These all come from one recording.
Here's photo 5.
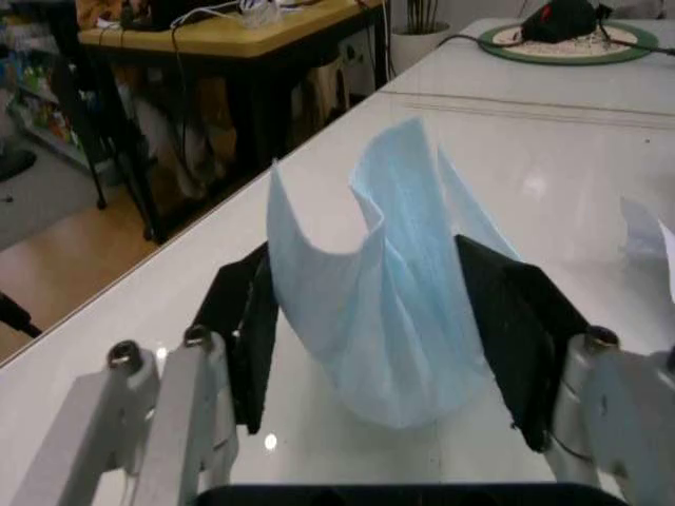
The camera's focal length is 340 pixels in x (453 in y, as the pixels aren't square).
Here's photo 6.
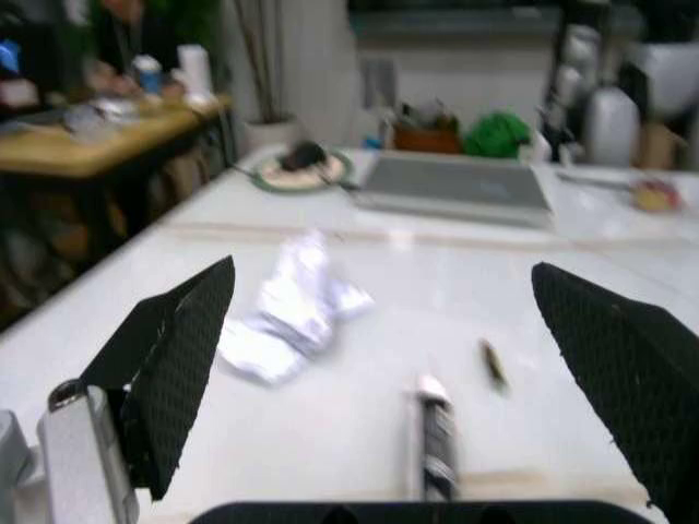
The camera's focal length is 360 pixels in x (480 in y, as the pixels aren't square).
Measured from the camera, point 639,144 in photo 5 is 26.0 cm away.
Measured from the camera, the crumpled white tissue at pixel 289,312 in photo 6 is 36.5 cm away.
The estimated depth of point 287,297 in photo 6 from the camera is 37.8 cm.
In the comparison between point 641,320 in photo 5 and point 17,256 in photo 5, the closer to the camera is point 641,320 in photo 5.
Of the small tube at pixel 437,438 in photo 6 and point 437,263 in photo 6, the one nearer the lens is the small tube at pixel 437,438 in photo 6.
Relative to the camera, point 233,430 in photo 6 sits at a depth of 30.3 cm.
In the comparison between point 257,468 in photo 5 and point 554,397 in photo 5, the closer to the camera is point 554,397 in photo 5.
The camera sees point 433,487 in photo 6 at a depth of 22.9 cm.
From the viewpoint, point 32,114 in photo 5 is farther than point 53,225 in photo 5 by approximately 92.6 cm.
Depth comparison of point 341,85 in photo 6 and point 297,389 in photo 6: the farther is point 341,85 in photo 6.
